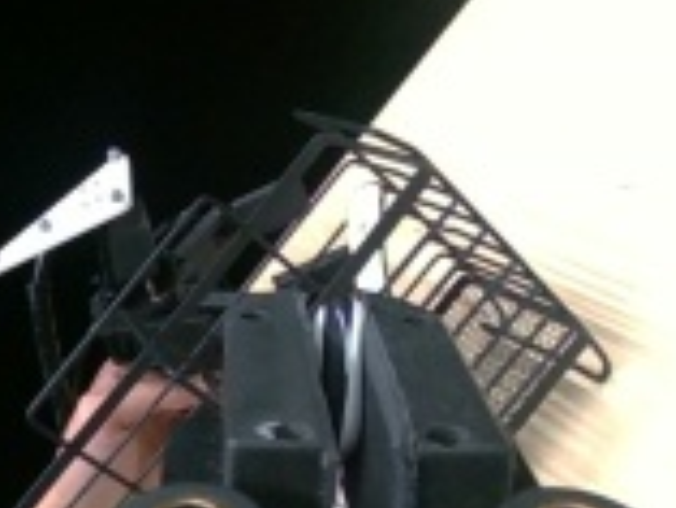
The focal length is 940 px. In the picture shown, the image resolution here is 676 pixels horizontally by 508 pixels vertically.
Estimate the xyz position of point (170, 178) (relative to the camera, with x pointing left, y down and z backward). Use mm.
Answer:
(218, -96, -1192)

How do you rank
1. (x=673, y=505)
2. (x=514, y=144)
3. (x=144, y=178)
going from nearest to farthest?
1. (x=673, y=505)
2. (x=514, y=144)
3. (x=144, y=178)

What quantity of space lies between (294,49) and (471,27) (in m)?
0.628

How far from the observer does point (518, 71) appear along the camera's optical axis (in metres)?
0.545

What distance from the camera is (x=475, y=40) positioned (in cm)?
59.7

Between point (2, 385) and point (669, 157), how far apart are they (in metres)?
0.992

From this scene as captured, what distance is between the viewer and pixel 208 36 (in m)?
1.152

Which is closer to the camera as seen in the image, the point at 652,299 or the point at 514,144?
the point at 652,299

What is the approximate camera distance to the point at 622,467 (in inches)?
13.65

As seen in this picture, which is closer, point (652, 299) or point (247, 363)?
point (247, 363)

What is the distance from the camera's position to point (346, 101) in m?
1.268

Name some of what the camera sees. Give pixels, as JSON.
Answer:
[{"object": "handle", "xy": [350, 372]}]

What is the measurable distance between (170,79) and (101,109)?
0.093m

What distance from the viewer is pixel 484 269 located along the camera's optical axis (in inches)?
17.61

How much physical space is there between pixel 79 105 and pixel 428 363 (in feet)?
3.546

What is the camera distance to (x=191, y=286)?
1.463 feet

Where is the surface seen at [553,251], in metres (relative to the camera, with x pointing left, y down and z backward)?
(-0.096, 0.000, -0.440)

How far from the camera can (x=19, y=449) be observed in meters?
1.247
